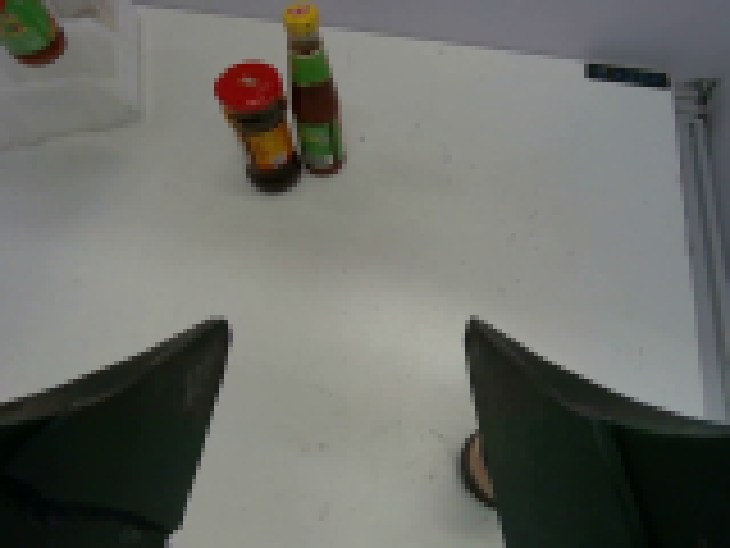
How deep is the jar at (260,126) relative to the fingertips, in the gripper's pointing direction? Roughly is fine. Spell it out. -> Three hundred nineteen millimetres
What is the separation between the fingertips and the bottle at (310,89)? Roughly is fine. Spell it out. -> Three hundred sixty-two millimetres
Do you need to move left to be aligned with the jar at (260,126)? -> Yes
